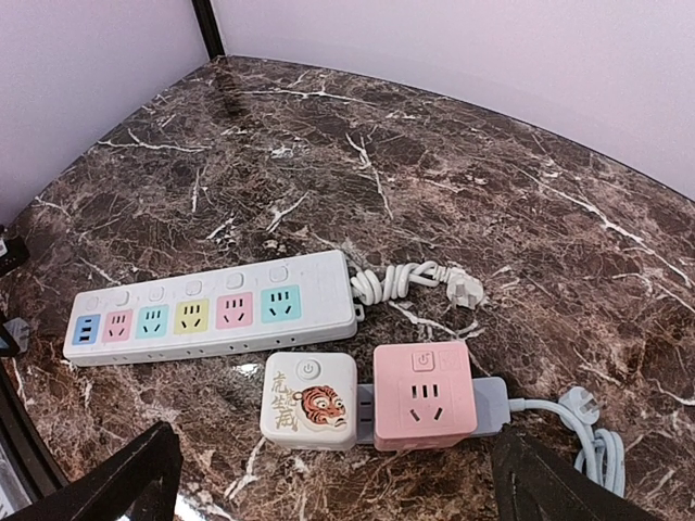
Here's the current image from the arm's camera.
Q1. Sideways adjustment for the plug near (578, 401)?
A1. Right: 19.2cm

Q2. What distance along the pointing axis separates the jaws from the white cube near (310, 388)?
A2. 9.8cm

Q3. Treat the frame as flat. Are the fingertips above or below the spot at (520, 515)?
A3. Above

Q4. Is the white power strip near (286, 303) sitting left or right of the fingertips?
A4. Left

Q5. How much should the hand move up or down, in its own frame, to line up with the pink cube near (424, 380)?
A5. Down: 6.6cm

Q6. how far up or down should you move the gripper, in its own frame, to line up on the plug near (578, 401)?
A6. Down: 11.8cm

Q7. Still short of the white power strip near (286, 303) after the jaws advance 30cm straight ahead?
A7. No

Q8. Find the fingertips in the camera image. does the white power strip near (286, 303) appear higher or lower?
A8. Higher

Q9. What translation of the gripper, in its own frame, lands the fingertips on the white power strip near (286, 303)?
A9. Left: 4.5cm, down: 8.0cm, forward: 20.6cm

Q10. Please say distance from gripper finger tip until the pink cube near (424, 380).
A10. 12.7cm

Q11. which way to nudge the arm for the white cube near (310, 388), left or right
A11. Left

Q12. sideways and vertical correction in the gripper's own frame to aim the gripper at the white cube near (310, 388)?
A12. Left: 1.7cm, down: 7.2cm

